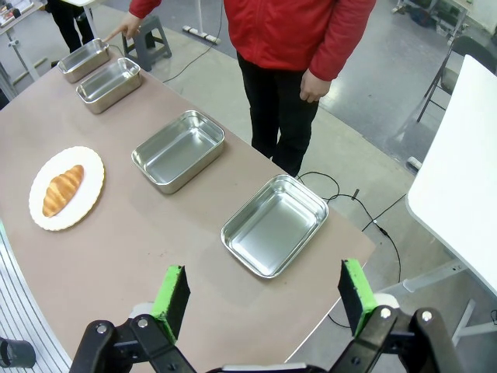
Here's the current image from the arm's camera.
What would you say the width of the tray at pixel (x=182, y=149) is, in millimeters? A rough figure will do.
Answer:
roughly 190mm
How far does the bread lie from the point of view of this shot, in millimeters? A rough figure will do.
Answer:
532mm from the camera.
